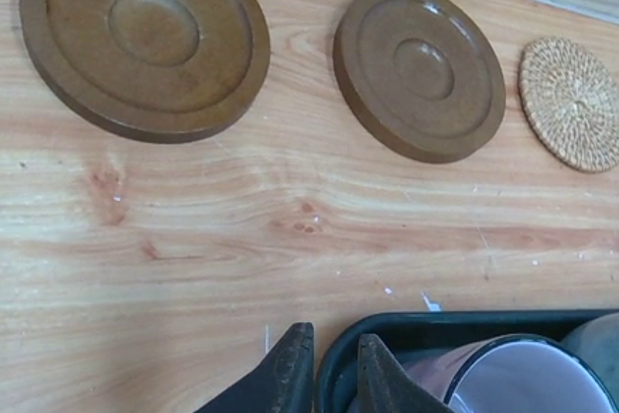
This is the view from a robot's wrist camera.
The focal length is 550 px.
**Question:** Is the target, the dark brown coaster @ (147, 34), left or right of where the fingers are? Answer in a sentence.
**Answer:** With respect to the fingers, the dark brown coaster @ (147, 34) is located on the left.

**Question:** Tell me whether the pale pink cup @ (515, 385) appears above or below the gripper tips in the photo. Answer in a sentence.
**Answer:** In the photo, the pale pink cup @ (515, 385) is below the gripper tips.

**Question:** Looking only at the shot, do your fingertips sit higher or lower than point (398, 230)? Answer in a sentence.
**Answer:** In the shot, the fingertips appear lower than point (398, 230).

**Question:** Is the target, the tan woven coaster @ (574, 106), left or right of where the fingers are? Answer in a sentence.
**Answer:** With respect to the fingers, the tan woven coaster @ (574, 106) is located on the right.

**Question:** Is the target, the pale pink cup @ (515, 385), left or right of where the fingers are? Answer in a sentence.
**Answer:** With respect to the fingers, the pale pink cup @ (515, 385) is located on the right.

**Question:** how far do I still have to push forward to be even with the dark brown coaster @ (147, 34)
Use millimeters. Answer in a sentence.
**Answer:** Depth-wise, along the approach, the dark brown coaster @ (147, 34) lies in front of the fingers by 162 mm.

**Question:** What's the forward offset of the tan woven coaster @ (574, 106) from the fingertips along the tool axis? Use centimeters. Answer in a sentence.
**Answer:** The forward distance from the fingertips along the tool axis to the tan woven coaster @ (574, 106) is 24.3 cm.

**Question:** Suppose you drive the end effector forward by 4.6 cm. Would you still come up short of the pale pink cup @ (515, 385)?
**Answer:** no

